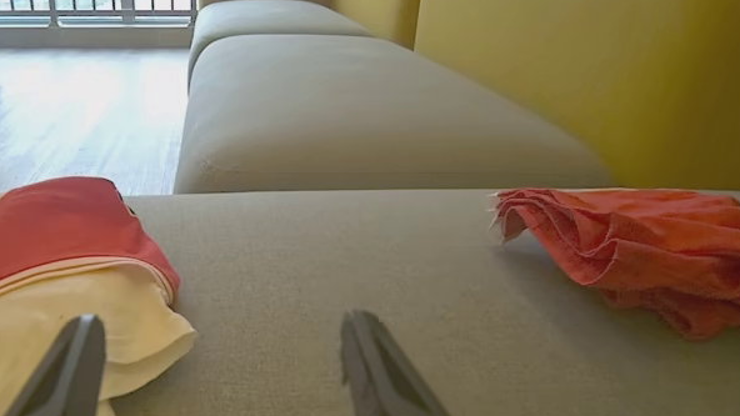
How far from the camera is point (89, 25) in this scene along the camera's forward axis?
3751 millimetres

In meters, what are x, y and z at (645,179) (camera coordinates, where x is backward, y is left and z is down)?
(-0.914, -0.354, -0.034)

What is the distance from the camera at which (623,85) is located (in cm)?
96.2

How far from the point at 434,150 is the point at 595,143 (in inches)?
11.78

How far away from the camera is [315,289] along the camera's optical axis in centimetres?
39.3

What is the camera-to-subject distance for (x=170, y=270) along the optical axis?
14.48 inches

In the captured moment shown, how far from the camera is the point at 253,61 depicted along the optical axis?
132.2 cm

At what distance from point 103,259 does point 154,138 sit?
1802 millimetres

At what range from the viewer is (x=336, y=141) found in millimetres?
818

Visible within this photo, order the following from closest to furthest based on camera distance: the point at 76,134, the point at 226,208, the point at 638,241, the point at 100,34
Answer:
1. the point at 638,241
2. the point at 226,208
3. the point at 76,134
4. the point at 100,34

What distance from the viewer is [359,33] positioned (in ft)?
6.479

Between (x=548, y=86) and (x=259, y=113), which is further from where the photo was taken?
(x=548, y=86)

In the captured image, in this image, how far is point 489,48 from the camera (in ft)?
4.571

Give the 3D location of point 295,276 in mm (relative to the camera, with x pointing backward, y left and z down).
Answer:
(-403, 48, 45)

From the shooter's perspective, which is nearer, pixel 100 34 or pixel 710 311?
pixel 710 311

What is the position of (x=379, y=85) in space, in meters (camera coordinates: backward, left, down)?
(-1.136, -0.011, -0.213)

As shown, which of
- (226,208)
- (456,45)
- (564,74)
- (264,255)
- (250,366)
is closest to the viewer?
(250,366)

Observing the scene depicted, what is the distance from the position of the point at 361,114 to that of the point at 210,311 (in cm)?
61.2

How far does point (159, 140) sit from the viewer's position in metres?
1.989

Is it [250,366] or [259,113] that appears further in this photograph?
[259,113]

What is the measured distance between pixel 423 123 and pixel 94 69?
273.7 centimetres

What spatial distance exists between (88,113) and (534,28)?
5.718 ft

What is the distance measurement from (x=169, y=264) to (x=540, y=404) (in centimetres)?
22.4
